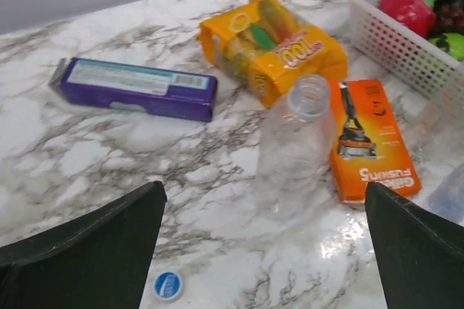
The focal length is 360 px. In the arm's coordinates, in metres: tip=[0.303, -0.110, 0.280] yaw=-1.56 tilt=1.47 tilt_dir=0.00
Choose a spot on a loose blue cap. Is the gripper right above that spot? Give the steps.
Loose blue cap: at (168, 285)
Where the gripper would land: (242, 306)
Gap right in the image ≈ -0.075 m
Gap up in the image ≈ 0.015 m
Image right, in the arm's axes = (cos(yaw), sin(yaw)) = (cos(-1.56), sin(-1.56)) = (0.011, -1.000)
Image up, in the arm's axes = (-sin(yaw), cos(yaw)) = (1.000, 0.011)
Move = gap right × image right + gap up × image up = -0.075 × (0.011, -1.000) + 0.015 × (1.000, 0.011) = (0.014, 0.075) m
Target = tip + move = (0.303, -0.110) + (0.014, 0.075) = (0.317, -0.035) m
Length of the move = √(0.014² + 0.075²) = 0.076 m
Lined up (within 0.02 m)? 0.076 ≥ 0.02, so no
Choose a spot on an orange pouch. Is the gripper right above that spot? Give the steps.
Orange pouch: at (272, 44)
Where the gripper would land: (242, 306)
Gap right in the image ≈ 0.019 m
Gap up in the image ≈ 0.304 m
Image right, in the arm's axes = (cos(yaw), sin(yaw)) = (cos(-1.56), sin(-1.56)) = (0.011, -1.000)
Image up, in the arm's axes = (-sin(yaw), cos(yaw)) = (1.000, 0.011)
Move = gap right × image right + gap up × image up = 0.019 × (0.011, -1.000) + 0.304 × (1.000, 0.011) = (0.304, -0.016) m
Target = tip + move = (0.303, -0.110) + (0.304, -0.016) = (0.607, -0.126) m
Length of the move = √(0.304² + (-0.016)²) = 0.304 m
Lined up (within 0.02 m)? 0.304 ≥ 0.02, so no
